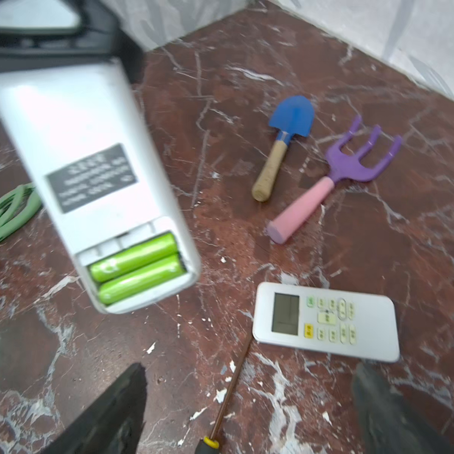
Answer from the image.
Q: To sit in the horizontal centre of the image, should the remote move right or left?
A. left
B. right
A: A
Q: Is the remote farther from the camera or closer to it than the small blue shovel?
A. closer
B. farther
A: A
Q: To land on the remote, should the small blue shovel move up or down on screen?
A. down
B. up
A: A
